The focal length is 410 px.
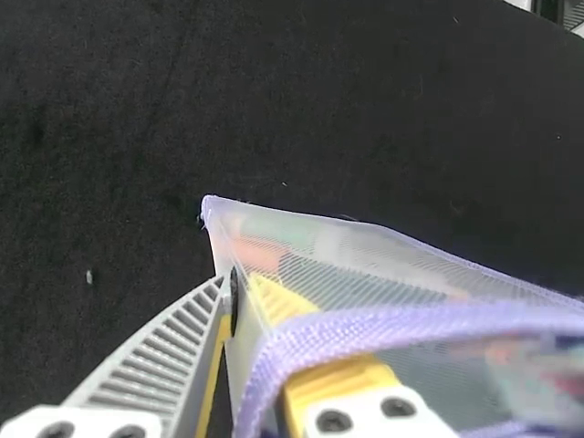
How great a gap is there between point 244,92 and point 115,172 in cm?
10.3

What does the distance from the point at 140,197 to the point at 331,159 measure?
5.25 inches

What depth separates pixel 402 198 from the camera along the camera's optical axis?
30.3 centimetres

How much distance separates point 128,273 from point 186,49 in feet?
0.515

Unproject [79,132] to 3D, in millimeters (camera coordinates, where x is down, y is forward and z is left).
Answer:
(-52, 268, 130)

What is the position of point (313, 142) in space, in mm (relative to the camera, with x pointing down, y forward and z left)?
(-51, 297, -23)

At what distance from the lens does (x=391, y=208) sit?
0.986 feet

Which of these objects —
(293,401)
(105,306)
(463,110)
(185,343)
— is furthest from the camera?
(463,110)

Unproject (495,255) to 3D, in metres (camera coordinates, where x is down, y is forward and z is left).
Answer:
(0.031, 0.310, -0.159)

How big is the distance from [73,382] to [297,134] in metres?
0.213

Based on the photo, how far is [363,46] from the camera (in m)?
0.314

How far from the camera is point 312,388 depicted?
0.083 meters

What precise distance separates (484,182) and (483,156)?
0.068ft

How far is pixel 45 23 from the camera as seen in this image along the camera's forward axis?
273mm

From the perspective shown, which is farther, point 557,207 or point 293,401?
point 557,207

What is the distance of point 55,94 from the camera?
0.269m

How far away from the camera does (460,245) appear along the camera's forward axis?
30.5 cm

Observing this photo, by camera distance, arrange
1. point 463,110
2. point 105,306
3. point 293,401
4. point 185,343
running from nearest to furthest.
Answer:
point 293,401 < point 185,343 < point 105,306 < point 463,110

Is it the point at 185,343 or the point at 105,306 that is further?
the point at 105,306

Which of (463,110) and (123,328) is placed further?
(463,110)

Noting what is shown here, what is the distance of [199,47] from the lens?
29.1 cm

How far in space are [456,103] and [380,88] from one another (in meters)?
0.063

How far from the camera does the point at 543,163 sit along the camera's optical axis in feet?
1.077
